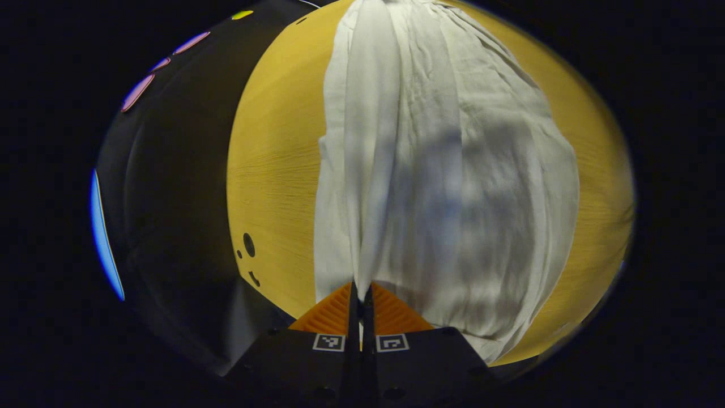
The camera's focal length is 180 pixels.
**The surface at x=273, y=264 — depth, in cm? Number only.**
26.3

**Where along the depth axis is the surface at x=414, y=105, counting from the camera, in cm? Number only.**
13.0

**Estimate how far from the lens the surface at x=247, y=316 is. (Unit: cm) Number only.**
31.8

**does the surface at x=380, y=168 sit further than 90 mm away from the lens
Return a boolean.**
True

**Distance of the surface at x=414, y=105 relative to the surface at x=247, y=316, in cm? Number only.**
57.4

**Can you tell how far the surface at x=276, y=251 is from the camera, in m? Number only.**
0.251

